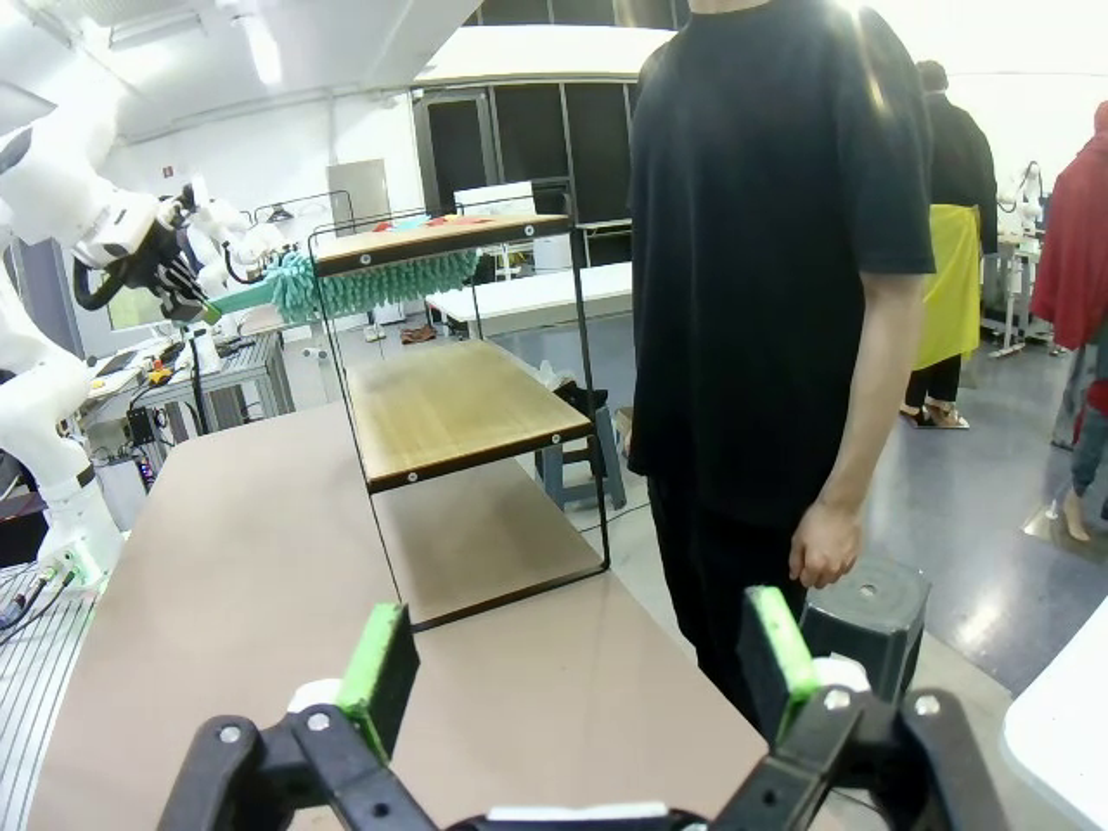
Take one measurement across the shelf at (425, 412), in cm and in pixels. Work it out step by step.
Actual size ≈ 20.2 cm
Edge pixels: (355, 432), (540, 382)
Size in pixels = √((540 − 355)² + (432 − 382)²) = 192 px
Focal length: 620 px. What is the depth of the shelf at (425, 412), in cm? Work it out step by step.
Depth = focal length × actual size ÷ size in pixels = 620 × 20.2 ÷ 192 = 65.2 cm
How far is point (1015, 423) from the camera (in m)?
2.392
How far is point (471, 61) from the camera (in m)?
5.607
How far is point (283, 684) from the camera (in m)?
0.491
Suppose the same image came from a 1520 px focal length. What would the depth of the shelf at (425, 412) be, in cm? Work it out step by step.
Depth = focal length × actual size ÷ size in pixels = 1520 × 20.2 ÷ 192 = 159.9 cm
